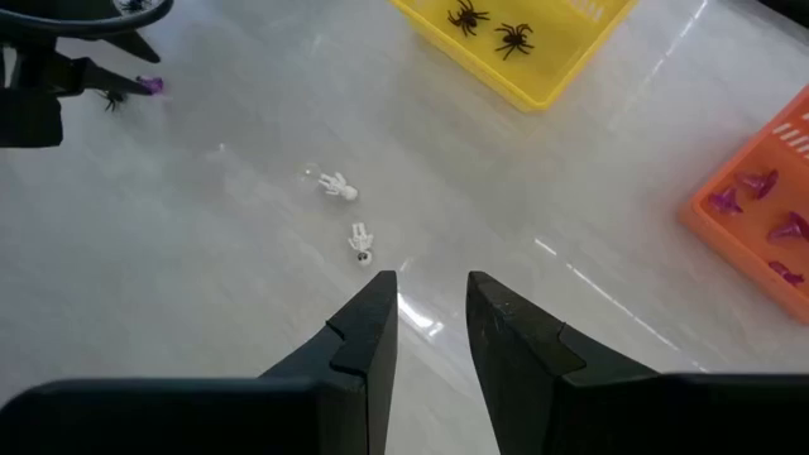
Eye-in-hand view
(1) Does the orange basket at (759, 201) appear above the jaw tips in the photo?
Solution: yes
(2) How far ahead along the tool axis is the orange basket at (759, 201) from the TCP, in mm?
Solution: 196 mm
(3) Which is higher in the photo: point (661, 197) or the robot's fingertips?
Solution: point (661, 197)
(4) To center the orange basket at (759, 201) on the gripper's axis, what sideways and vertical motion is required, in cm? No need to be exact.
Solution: 26 cm to the right / 3 cm down
